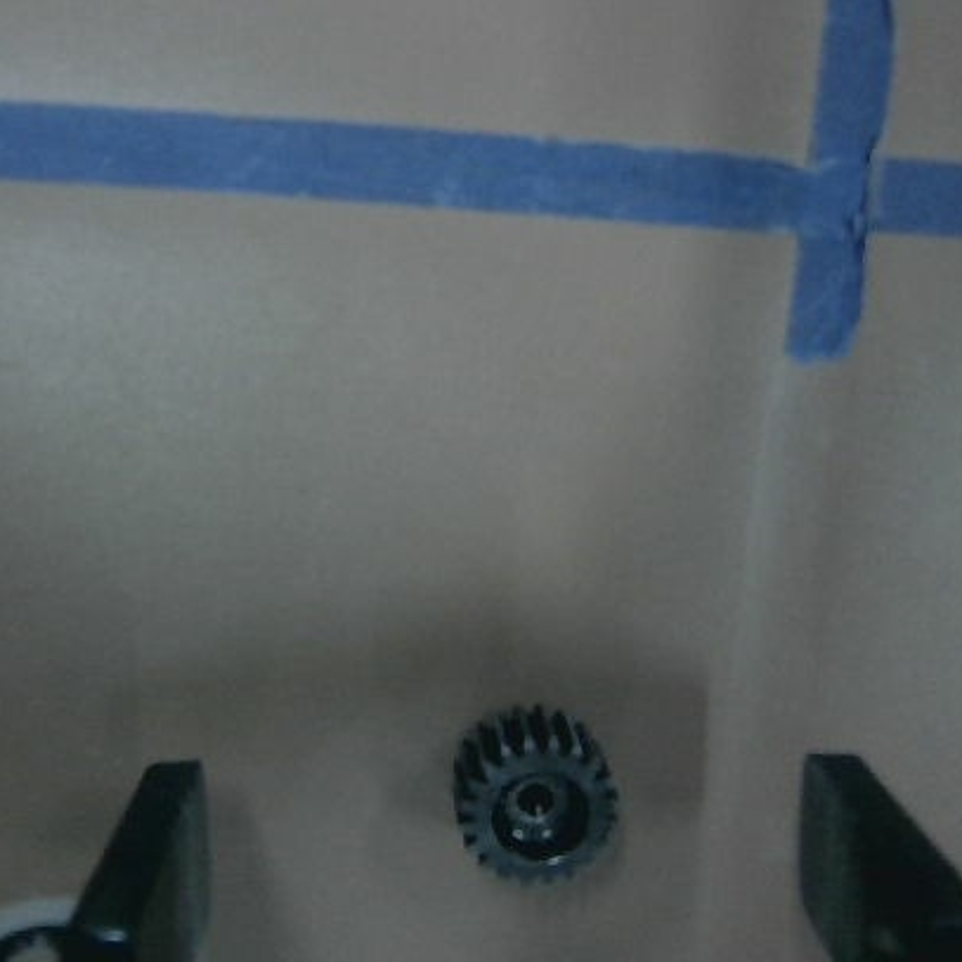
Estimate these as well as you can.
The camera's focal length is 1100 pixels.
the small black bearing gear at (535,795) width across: 2.2 cm
